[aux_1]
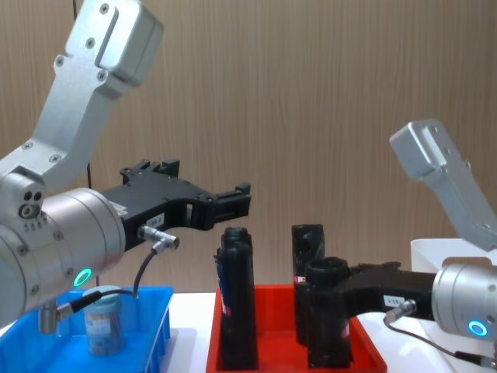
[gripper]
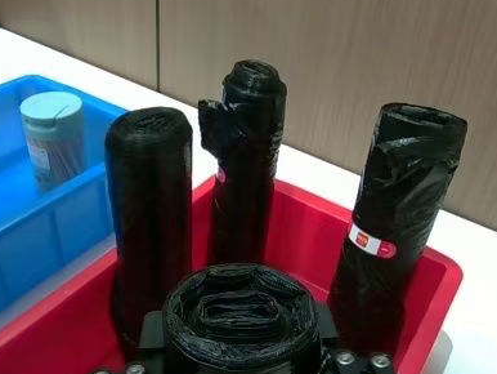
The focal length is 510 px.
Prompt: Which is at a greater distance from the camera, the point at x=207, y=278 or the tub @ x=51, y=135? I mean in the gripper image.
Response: tub @ x=51, y=135

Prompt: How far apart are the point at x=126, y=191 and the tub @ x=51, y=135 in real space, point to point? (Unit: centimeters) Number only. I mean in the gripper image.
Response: 20.1

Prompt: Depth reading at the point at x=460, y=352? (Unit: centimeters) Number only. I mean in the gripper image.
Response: 35.6

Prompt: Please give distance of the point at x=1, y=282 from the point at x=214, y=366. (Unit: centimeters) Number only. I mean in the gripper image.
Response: 24.8

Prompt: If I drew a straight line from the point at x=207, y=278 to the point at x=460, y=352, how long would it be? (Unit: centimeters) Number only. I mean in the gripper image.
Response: 26.9

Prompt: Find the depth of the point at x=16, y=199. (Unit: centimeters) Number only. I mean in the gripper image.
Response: 44.2

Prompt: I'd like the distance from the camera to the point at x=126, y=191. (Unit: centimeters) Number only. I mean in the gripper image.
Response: 23.8

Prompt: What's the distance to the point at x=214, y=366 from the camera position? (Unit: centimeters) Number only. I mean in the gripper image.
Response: 13.2

